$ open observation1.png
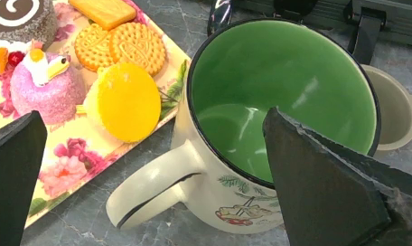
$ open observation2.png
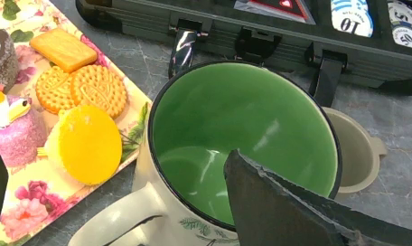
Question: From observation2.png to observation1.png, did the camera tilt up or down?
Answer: Down

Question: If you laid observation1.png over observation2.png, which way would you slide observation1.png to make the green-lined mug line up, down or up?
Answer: Down

